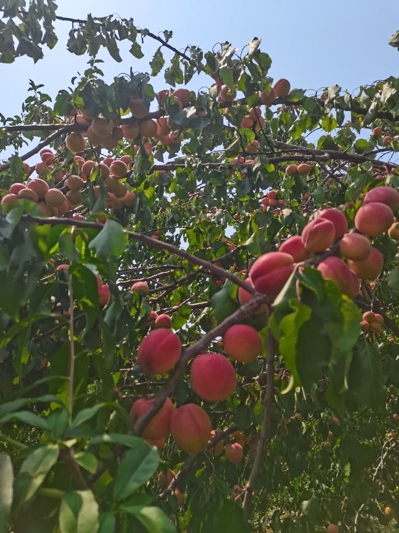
Would you mind estimating how wide the apricot located at (158, 351) is, in millimetres? Answer in JSON. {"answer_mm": 43}
Width of the red apricot located at (271, 272) please. [millimetres] Answer in JSON. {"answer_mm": 43}
